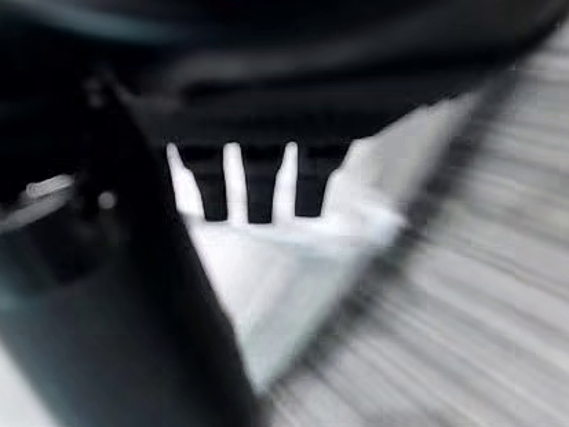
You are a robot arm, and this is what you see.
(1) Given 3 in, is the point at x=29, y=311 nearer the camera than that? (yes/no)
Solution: Yes.
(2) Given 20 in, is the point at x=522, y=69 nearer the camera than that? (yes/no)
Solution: No.
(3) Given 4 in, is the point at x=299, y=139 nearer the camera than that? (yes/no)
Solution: Yes.
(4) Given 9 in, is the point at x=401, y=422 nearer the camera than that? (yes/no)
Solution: No.
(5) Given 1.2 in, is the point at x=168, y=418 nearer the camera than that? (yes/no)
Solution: No.
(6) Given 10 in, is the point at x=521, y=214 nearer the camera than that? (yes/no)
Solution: No.
